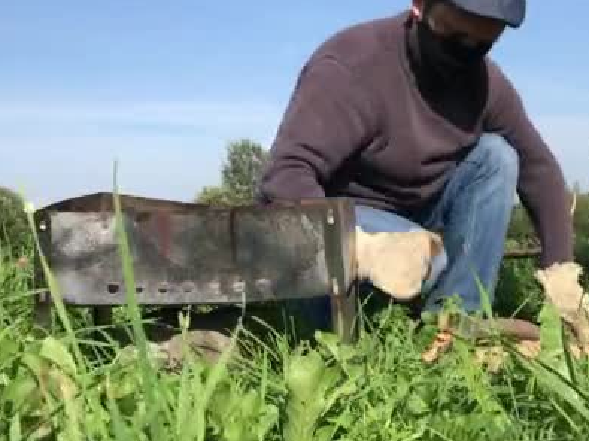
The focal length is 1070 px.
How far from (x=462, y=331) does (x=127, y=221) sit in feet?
2.55

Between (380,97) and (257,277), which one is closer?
(257,277)

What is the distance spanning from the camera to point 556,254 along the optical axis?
128 inches

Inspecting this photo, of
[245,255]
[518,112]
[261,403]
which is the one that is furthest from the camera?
[518,112]

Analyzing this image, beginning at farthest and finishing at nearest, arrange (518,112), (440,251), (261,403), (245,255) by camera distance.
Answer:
(518,112), (440,251), (245,255), (261,403)

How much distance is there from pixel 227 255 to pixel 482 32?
1.12 metres

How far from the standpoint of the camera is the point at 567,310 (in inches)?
108

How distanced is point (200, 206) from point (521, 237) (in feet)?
14.6

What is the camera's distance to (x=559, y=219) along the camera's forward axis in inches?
130

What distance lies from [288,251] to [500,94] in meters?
1.28

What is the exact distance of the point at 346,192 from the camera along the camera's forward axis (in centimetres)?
321

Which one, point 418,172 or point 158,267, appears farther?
point 418,172

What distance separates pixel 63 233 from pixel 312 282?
54cm

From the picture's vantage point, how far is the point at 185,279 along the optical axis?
7.54 ft

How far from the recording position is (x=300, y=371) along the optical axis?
1490mm

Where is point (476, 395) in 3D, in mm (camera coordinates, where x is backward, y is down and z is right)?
(-1542, 254, 263)

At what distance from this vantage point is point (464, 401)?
5.45 ft

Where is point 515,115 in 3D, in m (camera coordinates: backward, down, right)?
(-3.36, -0.33, 0.70)

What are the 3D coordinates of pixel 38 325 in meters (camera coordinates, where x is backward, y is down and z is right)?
(-2.32, 0.22, -0.55)

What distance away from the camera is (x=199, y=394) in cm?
138

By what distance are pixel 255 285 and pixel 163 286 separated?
0.65ft

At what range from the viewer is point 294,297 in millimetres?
2293

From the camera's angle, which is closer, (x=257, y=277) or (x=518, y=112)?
(x=257, y=277)
